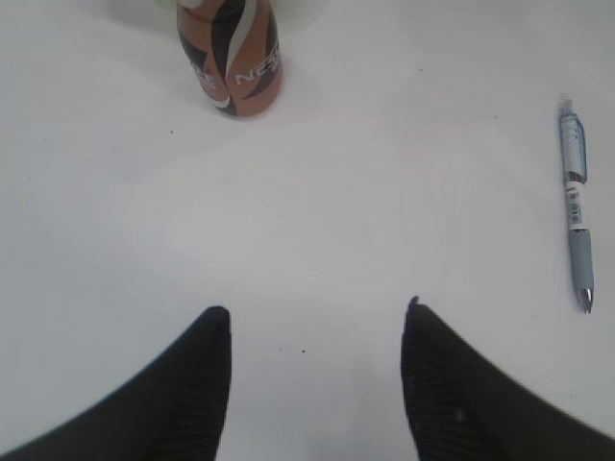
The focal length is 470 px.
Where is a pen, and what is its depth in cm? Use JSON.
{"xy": [571, 127], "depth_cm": 33.9}
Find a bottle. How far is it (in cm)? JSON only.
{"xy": [227, 36], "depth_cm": 24.9}
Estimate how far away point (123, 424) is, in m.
0.07
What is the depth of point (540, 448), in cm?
6.3
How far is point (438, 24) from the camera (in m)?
0.36
